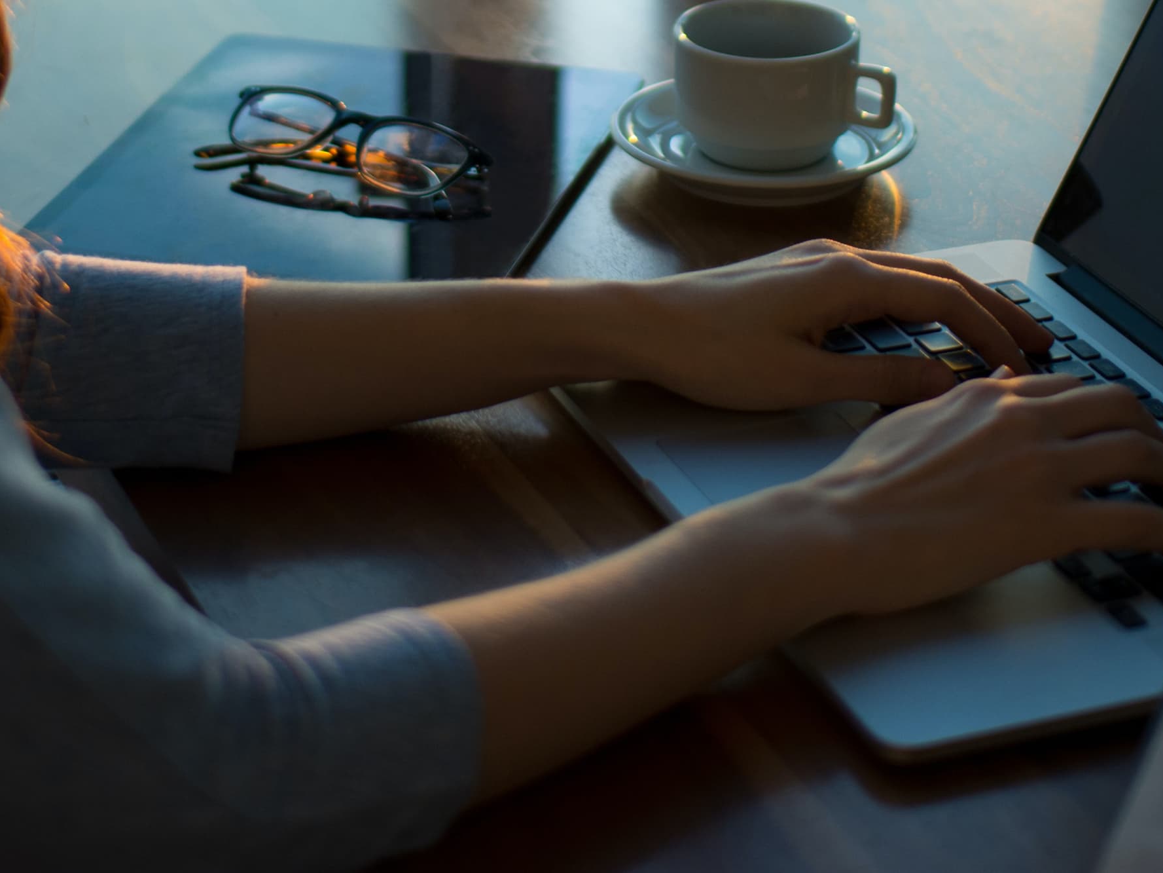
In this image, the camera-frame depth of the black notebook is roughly 85.3 cm.
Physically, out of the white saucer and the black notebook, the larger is the black notebook.
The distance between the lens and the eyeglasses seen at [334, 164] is 92.1 cm.
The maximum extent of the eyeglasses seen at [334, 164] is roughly 14.1 cm.
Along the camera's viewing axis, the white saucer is 88.7 cm out.
